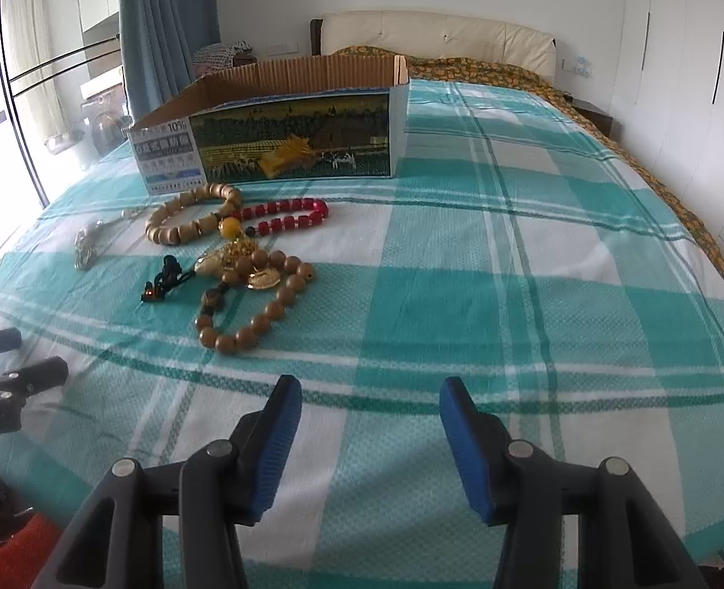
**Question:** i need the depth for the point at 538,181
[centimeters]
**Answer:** The depth is 29.5 cm.

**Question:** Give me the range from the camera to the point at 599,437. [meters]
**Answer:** Approximately 0.122 m.

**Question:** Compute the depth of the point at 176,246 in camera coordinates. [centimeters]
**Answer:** I'd say 24.4 cm.

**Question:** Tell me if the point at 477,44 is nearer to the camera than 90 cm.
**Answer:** no

